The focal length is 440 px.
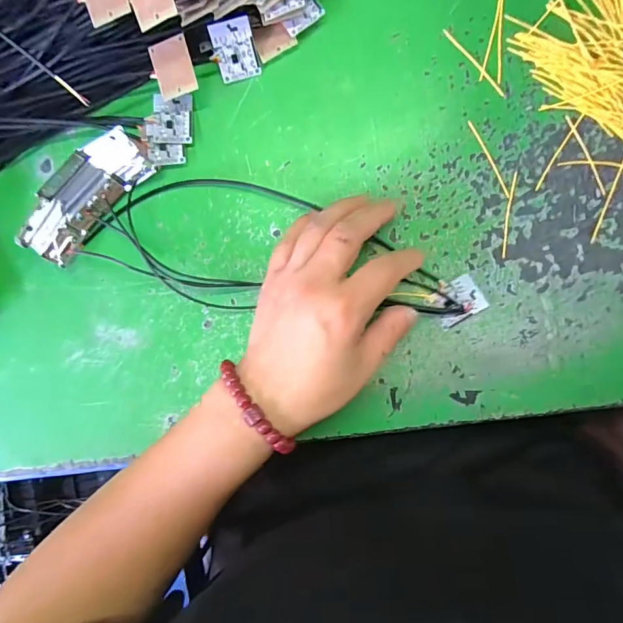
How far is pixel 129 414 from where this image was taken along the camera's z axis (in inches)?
12.22

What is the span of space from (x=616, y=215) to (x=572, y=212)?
0.03 meters

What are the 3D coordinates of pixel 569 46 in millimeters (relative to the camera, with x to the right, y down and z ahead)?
(153, -158, 262)

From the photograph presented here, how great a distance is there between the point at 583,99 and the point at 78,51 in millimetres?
310

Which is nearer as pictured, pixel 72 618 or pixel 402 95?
pixel 72 618

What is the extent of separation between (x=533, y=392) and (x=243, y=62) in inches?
11.04

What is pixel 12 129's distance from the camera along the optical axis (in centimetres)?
28.1

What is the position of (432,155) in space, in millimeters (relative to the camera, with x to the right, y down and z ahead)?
(76, -98, 276)

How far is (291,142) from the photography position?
11.21 inches

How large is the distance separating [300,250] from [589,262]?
0.591ft

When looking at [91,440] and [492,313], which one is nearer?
[492,313]

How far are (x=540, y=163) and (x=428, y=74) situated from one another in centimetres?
8.8

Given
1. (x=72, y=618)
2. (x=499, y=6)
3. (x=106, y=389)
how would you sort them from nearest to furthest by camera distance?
(x=72, y=618)
(x=499, y=6)
(x=106, y=389)

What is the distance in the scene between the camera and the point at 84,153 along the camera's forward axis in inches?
11.07

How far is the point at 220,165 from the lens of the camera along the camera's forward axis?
288mm

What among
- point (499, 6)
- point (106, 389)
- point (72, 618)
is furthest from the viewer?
point (106, 389)

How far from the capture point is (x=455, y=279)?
279mm

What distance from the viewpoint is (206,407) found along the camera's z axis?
0.25m

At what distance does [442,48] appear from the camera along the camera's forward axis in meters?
0.27

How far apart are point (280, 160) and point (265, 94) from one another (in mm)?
43

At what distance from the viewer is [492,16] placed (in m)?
0.27

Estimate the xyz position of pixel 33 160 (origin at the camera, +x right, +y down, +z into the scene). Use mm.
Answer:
(-191, -104, 303)

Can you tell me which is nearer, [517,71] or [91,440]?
[517,71]
